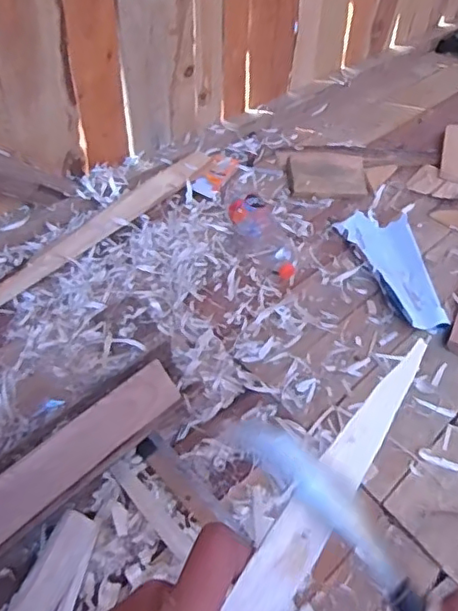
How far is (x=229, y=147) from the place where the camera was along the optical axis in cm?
116.7

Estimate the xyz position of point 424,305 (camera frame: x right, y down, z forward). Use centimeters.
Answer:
(31.4, -0.9, 95.5)

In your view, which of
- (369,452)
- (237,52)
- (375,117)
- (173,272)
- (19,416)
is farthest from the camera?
(375,117)

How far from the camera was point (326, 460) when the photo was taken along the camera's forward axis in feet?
1.02

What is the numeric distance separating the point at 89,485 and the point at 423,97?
1.18 metres

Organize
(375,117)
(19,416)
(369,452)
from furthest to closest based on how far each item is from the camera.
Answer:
(375,117) > (19,416) > (369,452)

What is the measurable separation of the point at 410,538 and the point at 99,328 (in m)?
0.49

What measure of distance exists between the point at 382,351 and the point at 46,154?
627 mm

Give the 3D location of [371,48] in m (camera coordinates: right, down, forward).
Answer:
(0.372, -0.675, 1.424)

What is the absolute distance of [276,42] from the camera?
114.9cm

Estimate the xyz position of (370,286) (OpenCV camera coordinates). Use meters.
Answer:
(0.238, -0.041, 0.994)

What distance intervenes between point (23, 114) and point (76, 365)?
0.39m

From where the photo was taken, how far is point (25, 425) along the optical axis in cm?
79.9

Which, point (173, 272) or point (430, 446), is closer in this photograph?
point (430, 446)

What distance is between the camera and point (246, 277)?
0.98 m

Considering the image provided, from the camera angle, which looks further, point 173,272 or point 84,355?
point 173,272

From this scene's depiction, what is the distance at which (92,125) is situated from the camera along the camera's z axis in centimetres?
97.9

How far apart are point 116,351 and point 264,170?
0.49 metres

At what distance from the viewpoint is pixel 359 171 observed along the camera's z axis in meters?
1.13

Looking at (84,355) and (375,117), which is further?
(375,117)

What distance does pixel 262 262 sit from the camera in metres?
1.00

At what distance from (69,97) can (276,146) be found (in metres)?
0.46

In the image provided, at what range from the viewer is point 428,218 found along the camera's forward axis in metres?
1.12
